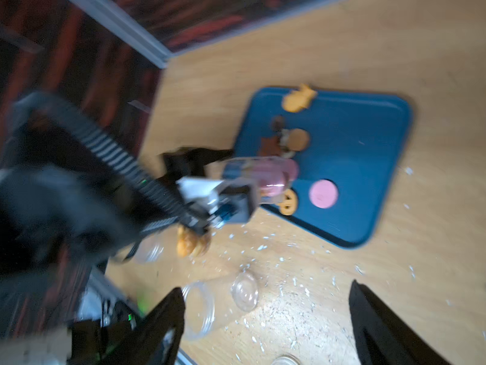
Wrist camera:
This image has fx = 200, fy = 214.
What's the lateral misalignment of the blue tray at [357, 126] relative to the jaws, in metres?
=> 0.144 metres to the right
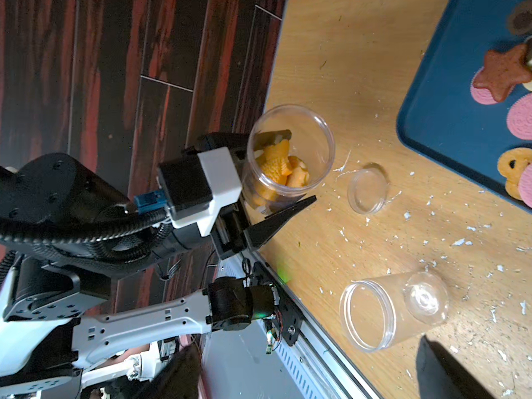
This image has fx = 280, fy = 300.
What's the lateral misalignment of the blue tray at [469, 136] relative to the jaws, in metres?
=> 0.183 metres to the right
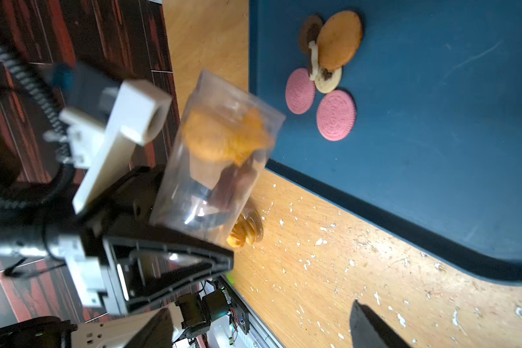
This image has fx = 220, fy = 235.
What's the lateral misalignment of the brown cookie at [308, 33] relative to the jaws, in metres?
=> 0.046 metres to the right
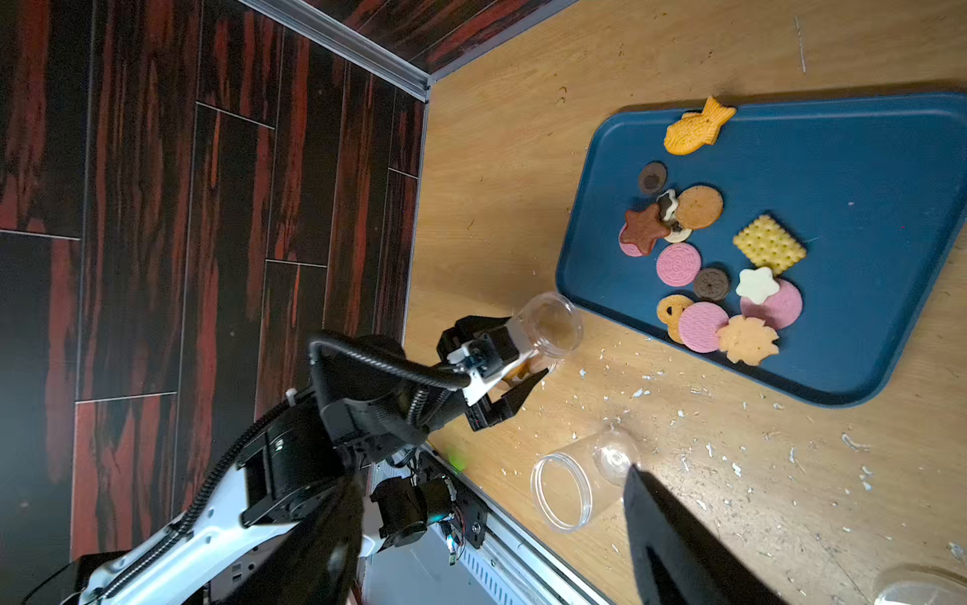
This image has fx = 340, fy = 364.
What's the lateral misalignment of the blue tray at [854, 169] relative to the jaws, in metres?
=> 0.282 metres to the right
